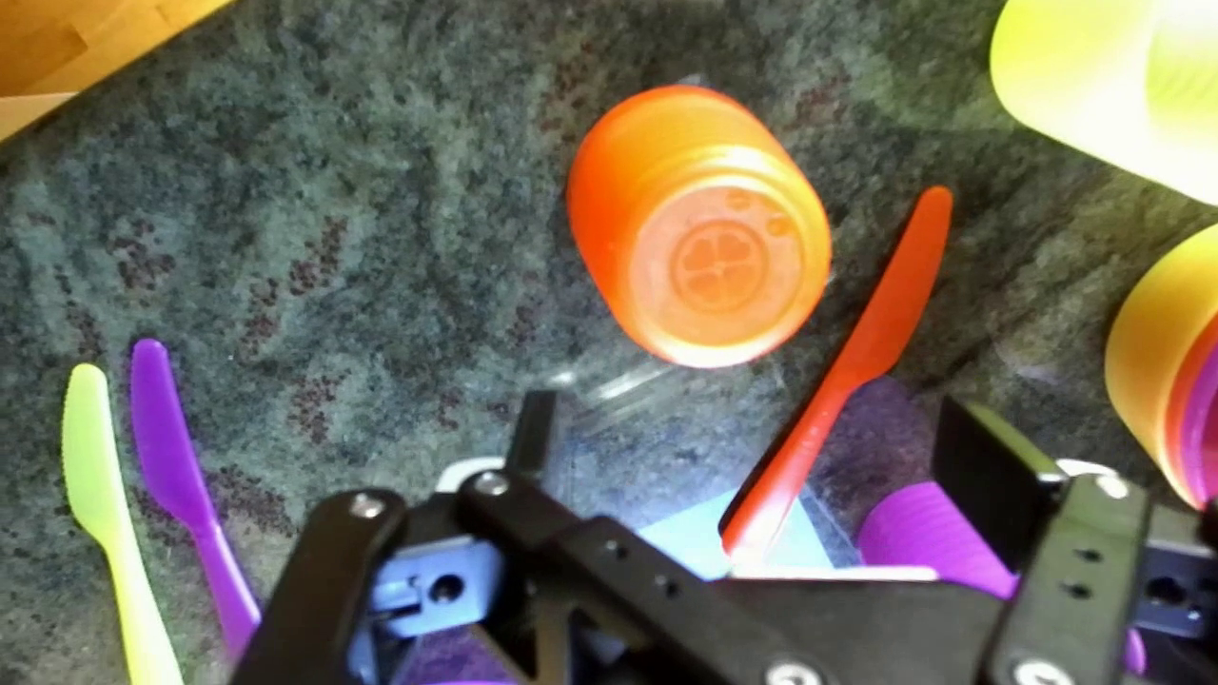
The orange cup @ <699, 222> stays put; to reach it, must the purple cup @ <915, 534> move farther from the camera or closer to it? Closer.
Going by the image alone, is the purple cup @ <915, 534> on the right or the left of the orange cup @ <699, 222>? Right.
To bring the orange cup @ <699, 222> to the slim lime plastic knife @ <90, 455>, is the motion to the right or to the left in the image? Left.
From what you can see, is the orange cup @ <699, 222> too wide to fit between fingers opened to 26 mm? Yes.
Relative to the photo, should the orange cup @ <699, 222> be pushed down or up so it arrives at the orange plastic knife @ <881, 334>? Down.
